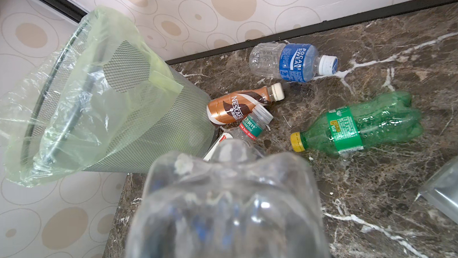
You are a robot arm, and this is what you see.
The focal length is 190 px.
Query: If every pixel's x were replaced by width minus x, which side would the green bottle at pixel (355, 127) land on, right or left?
Result: Left.
Query: To drag the green bottle at pixel (355, 127) toward the centre of the photo, which way should it be pulled, right or left?
Result: Left.
